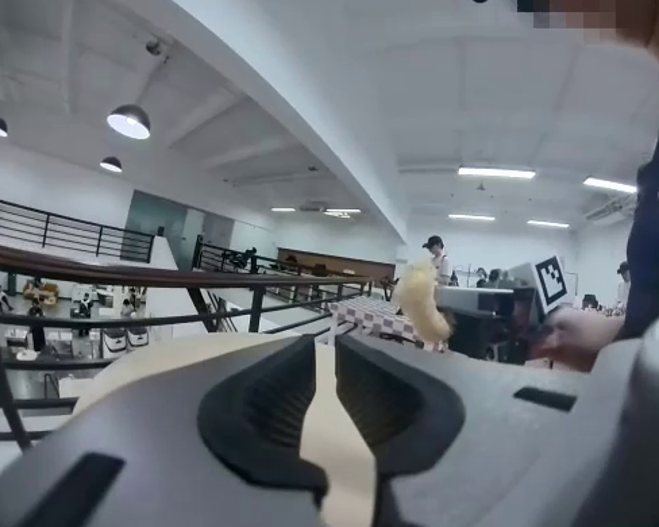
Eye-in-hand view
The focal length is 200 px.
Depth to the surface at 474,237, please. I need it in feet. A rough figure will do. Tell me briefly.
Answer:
Maybe 16 feet.
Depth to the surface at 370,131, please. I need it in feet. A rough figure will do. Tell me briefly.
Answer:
Maybe 7 feet.
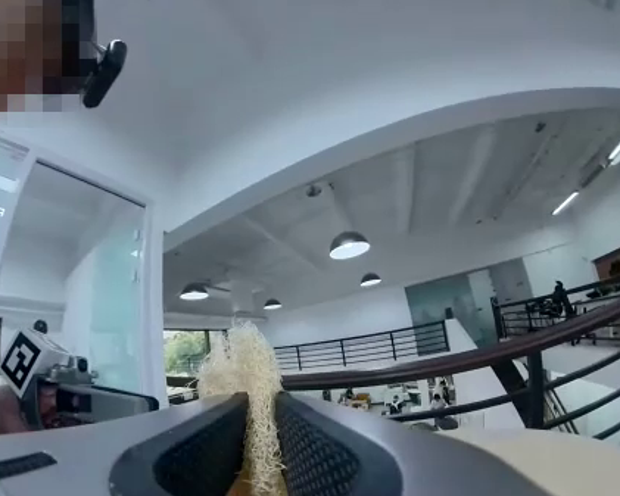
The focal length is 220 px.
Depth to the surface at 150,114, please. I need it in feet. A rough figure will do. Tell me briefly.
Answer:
Maybe 5 feet.
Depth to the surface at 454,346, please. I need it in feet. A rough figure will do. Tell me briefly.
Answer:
Maybe 12 feet.
